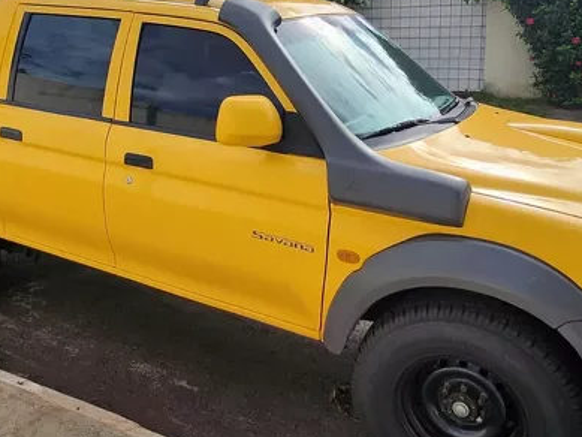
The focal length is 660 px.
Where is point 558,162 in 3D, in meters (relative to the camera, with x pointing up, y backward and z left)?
(0.23, -2.64, -1.08)

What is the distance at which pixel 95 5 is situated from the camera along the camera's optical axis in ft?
10.4

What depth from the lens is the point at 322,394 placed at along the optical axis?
132 inches

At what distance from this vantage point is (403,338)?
2.46 m

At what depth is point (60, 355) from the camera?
3.70 meters

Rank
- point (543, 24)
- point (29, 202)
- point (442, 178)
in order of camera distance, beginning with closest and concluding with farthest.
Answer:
point (442, 178)
point (29, 202)
point (543, 24)

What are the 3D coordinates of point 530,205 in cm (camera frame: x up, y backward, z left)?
(5, -225, -82)

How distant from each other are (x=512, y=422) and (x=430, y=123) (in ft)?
4.23

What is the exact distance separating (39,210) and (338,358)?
1783 mm

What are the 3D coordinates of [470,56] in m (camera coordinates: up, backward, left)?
(2.74, -10.93, -3.02)

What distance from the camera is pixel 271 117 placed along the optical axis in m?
2.47

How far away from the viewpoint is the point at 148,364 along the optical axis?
3.61 metres

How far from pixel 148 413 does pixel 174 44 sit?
1734 millimetres

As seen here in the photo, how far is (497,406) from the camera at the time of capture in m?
2.42

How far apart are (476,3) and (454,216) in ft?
30.7

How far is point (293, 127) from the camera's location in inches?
102

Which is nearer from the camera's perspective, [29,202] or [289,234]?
[289,234]

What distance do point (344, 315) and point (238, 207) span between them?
62 centimetres

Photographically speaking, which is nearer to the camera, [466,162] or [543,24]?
[466,162]

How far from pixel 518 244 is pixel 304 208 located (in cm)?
81

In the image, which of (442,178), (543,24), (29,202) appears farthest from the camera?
(543,24)

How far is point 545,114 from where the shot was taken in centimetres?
963

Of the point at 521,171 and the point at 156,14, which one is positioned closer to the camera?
the point at 521,171
